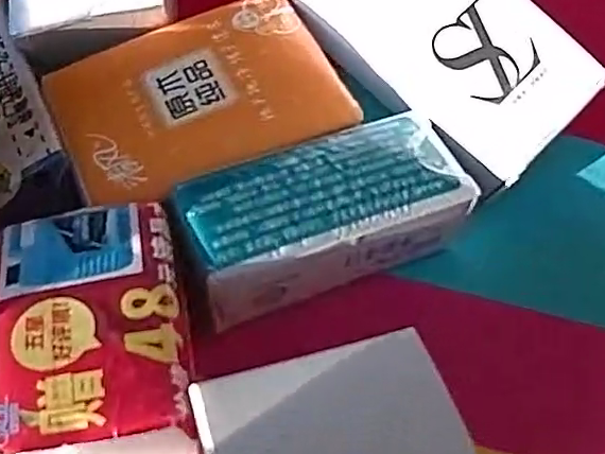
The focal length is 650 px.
In a horizontally flipped copy of this photo, is the teal pack seen at 324,224 to the right or left of the red tissue pack seen at 90,372?
left

Sweeping a sheet leftward across the whole view, which ends up covered first: the teal pack seen at 324,224 or the red tissue pack seen at 90,372?
the teal pack

To move the orange tissue pack seen at 196,107 away from the middle of the image, do I slide it left or right?
left

